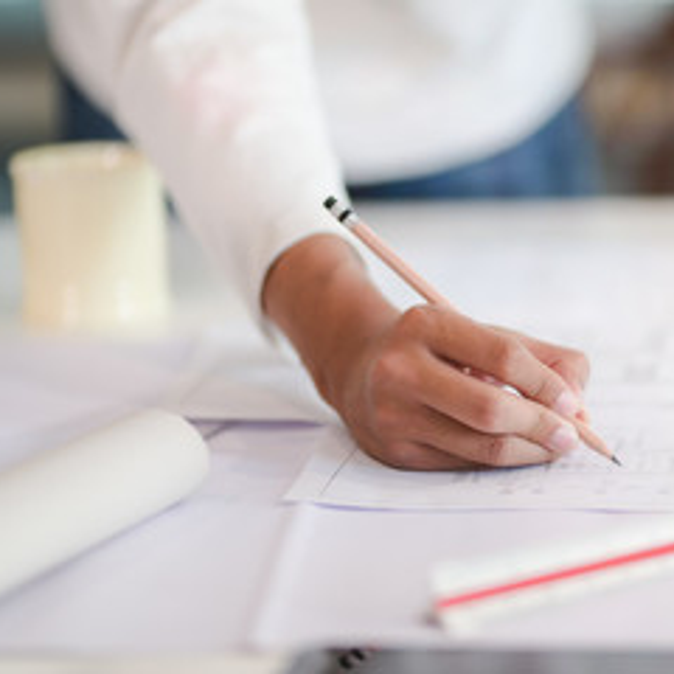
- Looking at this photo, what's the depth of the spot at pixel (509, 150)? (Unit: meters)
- About 1.58 metres
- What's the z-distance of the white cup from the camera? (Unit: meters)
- About 1.20 metres
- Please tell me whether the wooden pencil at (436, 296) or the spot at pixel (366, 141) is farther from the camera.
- The spot at pixel (366, 141)
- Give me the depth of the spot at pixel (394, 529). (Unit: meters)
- About 0.88 metres
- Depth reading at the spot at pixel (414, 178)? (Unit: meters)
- About 1.55 metres
